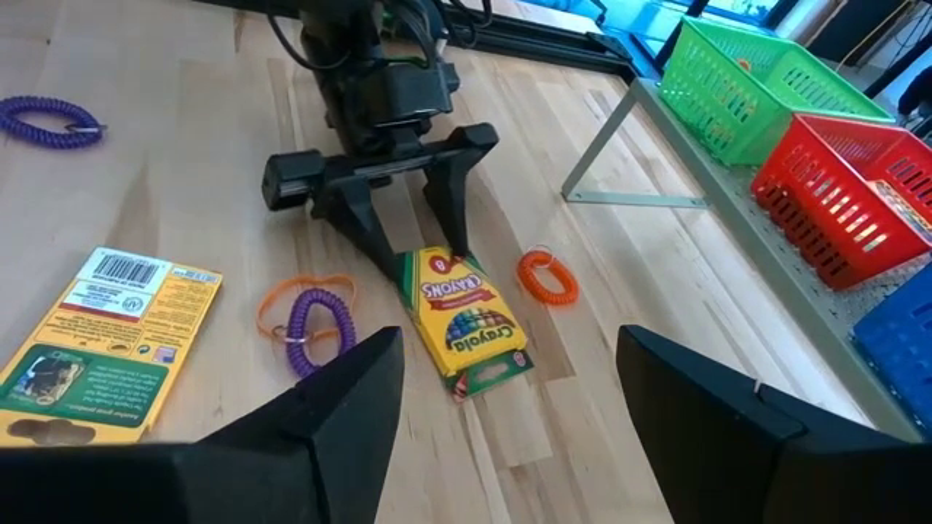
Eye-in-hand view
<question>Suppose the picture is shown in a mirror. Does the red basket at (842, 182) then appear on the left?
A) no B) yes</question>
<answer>B) yes</answer>
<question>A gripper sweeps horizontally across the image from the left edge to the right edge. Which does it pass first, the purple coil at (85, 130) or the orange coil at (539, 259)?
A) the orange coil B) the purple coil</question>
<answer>B) the purple coil</answer>
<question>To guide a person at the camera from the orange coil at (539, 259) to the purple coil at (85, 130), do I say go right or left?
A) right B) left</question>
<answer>B) left</answer>
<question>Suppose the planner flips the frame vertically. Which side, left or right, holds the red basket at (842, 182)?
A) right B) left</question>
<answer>A) right</answer>
